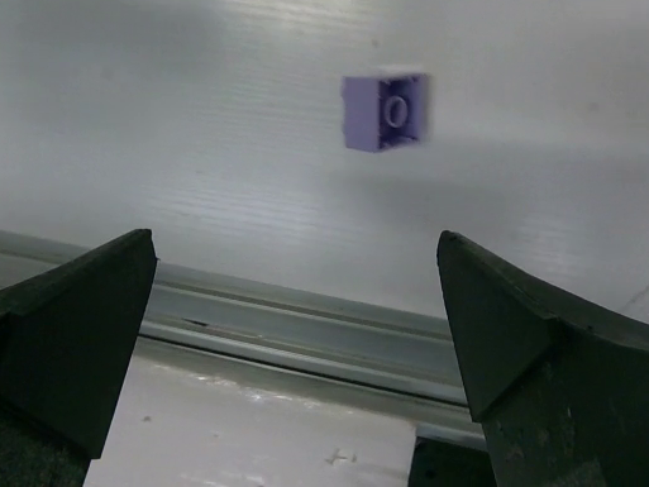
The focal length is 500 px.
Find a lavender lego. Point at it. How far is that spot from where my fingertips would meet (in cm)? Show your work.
Where the fingertips would meet: at (293, 243), depth ~ 14.9 cm
Lavender lego: at (385, 108), depth ~ 21.1 cm
Forward = object depth - fingertip depth = 21.1 - 14.9 = 6.2 cm
Right of the fingertips ~ 3.6 cm
Down from the fingertips ~ -4.9 cm
Total distance = sqrt(forward**2 + right**2 + down**2) = sqrt(6.2**2 + 3.6**2 + (-4.9)**2) = 8.7 cm
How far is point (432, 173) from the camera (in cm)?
24.2
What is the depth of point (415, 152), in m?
0.241
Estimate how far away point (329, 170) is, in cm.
25.3
